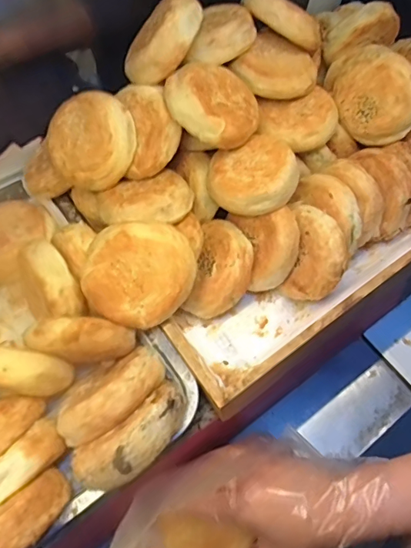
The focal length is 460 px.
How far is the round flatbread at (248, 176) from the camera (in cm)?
49.2
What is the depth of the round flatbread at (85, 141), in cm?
47.7
